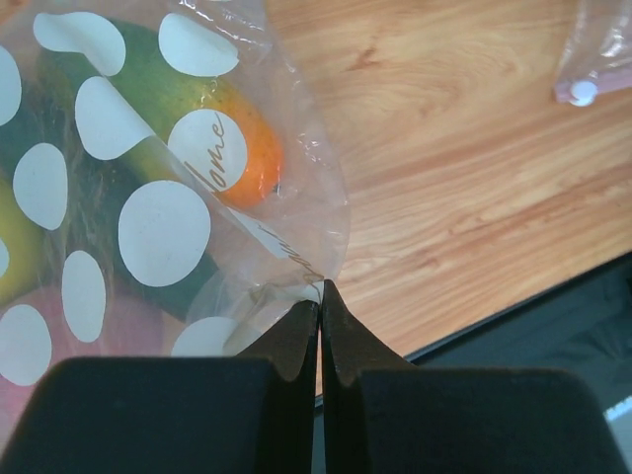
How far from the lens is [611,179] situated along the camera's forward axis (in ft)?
1.006

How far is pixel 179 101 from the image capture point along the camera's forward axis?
0.184 metres

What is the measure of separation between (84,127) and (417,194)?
198 millimetres

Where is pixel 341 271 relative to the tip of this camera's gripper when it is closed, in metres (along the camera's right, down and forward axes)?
(0.013, 0.000, 0.109)

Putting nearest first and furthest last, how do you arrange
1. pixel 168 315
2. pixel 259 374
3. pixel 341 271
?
pixel 259 374 < pixel 168 315 < pixel 341 271

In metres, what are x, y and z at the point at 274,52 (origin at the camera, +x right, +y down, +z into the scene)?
(-0.029, -0.112, 0.230)

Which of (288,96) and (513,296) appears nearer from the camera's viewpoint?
(288,96)

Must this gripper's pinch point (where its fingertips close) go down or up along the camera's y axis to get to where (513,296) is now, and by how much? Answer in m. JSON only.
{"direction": "down", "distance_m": 0.023}

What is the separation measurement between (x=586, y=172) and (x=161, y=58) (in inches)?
12.18

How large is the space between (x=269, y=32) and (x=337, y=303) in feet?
0.606

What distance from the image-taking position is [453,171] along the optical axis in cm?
27.1

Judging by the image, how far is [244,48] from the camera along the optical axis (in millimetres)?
221

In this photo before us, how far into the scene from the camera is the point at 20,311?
0.173 meters

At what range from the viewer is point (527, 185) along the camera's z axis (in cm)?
28.8

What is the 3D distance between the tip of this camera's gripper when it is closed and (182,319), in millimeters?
57

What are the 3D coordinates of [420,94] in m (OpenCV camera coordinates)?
(0.066, -0.098, 0.259)

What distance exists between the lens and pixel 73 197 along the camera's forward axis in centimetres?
17.4

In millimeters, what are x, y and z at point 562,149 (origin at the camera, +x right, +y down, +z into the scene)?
(183, -69, 292)

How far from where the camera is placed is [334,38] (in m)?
0.241

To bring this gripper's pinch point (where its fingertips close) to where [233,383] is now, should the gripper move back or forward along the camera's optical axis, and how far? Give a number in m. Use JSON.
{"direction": "back", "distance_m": 0.117}

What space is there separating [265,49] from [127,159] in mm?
111

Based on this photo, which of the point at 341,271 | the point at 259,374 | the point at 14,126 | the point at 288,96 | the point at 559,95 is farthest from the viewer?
the point at 559,95

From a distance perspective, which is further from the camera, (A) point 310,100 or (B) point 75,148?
(A) point 310,100

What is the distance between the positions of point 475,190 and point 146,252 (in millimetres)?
222

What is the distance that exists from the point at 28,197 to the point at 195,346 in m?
0.108

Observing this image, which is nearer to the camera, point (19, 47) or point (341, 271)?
point (19, 47)

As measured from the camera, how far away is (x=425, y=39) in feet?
0.839
